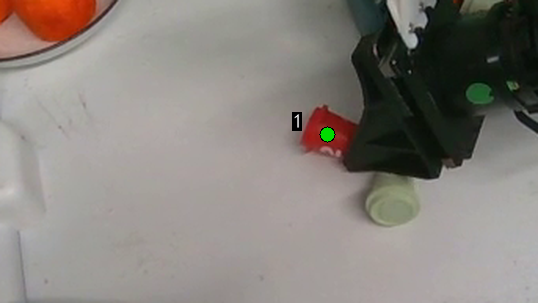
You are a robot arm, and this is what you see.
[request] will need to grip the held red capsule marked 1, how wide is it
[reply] 3.4 cm.
